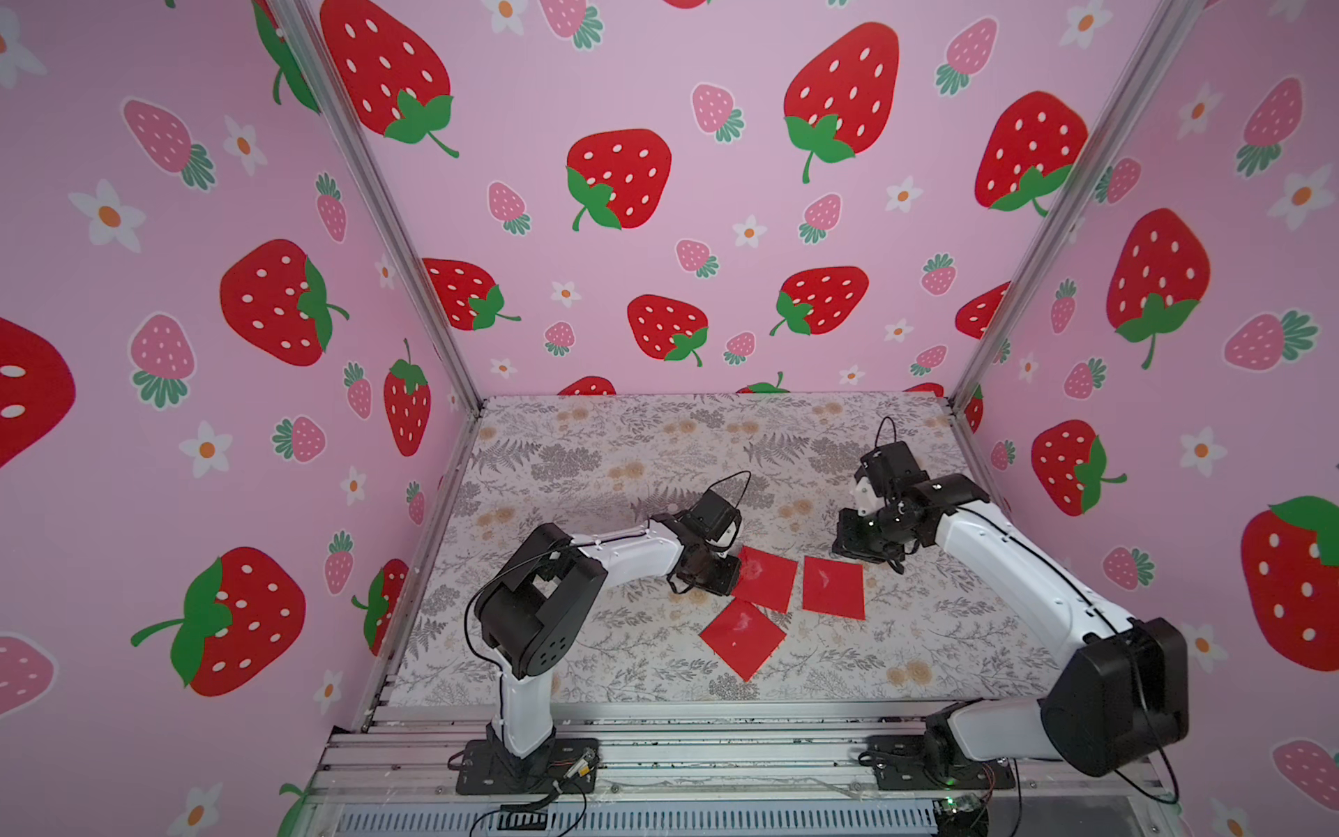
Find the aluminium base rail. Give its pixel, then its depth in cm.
(665, 767), 76.4 cm
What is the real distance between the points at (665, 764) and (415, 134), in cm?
106.5
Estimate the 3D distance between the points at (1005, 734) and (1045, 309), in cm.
79.2
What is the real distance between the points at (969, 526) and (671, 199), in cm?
72.4
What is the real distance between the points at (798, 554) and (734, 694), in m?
0.28
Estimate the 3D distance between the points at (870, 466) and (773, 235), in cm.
51.1
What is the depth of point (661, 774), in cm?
75.4
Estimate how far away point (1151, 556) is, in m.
0.75
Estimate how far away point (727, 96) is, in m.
0.80
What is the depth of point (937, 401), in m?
1.25
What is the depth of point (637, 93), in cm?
79.9
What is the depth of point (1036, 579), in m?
0.49
